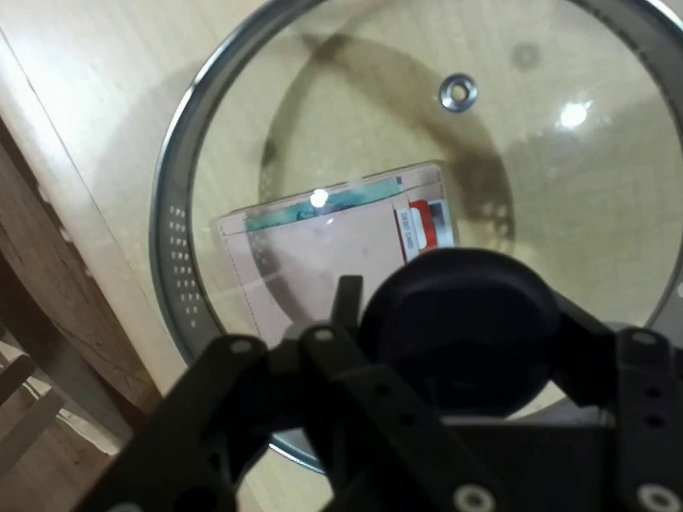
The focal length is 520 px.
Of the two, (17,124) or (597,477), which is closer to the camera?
(597,477)

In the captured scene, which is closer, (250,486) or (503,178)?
(503,178)

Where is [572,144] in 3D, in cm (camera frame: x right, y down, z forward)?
(11.4, -5.5, 25.7)

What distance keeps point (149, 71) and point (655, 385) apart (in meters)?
0.23

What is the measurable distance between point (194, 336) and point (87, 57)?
0.13 meters

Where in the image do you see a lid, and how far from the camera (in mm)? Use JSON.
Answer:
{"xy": [543, 192], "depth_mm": 265}

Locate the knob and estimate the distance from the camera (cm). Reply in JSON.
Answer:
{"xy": [459, 306], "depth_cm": 13.4}

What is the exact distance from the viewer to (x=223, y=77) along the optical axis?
18.4 centimetres

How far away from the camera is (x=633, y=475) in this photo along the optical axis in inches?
2.91

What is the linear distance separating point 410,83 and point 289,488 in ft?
0.83

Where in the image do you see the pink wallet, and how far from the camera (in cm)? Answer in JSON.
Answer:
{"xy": [341, 246], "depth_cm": 26.0}

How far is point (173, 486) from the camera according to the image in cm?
8.0

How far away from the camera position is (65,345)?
58.0cm

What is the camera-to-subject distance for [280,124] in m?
0.25

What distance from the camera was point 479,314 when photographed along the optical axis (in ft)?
0.44

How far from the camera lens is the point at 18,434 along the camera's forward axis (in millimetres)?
522

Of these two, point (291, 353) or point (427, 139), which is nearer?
point (291, 353)

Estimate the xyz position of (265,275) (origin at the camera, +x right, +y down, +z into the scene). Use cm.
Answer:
(-3.9, 1.0, 26.6)

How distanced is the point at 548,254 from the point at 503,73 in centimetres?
9.8

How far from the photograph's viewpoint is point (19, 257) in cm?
105.2
